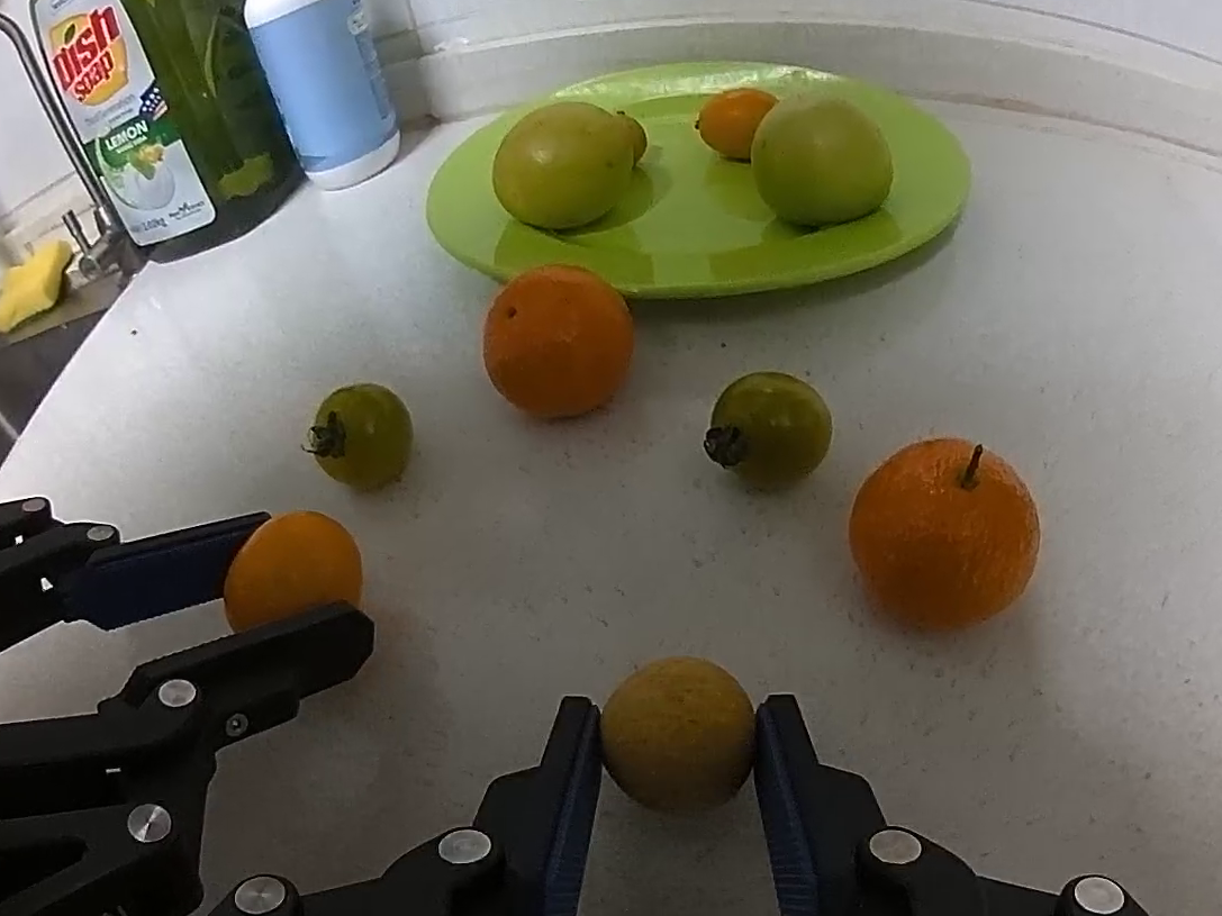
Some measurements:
### gripper aperture needed for the small yellow-brown fruit?
About 0.025 m.

